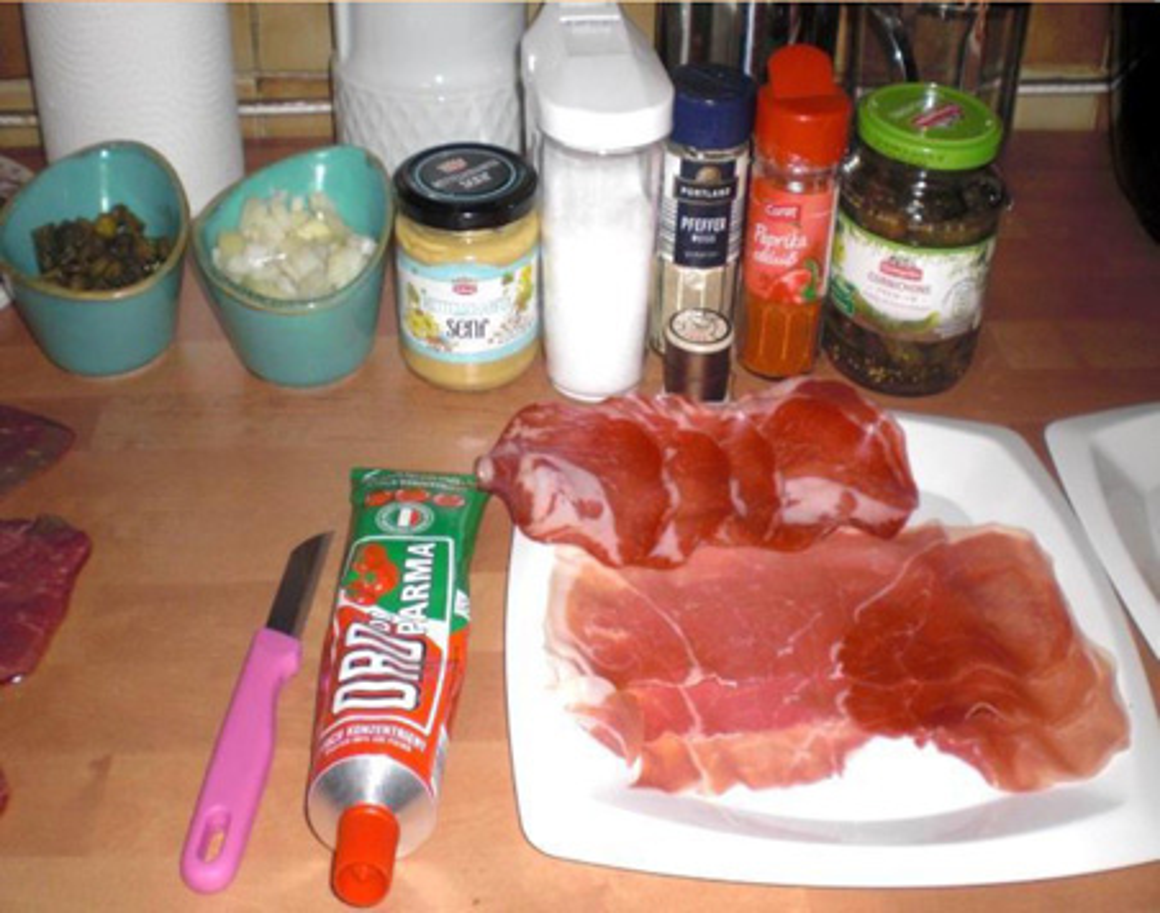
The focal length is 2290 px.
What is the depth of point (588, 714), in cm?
86.5
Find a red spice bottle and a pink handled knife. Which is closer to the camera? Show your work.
Red spice bottle: pixel (791, 211), depth: about 97.4 cm
Pink handled knife: pixel (250, 729), depth: about 84.3 cm
Compare the depths: 84.3 < 97.4
Closer: pink handled knife
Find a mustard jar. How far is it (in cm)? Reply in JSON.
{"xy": [468, 265], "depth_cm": 96.5}
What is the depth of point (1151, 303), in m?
1.085
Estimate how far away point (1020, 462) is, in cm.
96.7
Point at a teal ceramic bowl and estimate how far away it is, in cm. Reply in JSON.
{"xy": [309, 319], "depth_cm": 98.2}
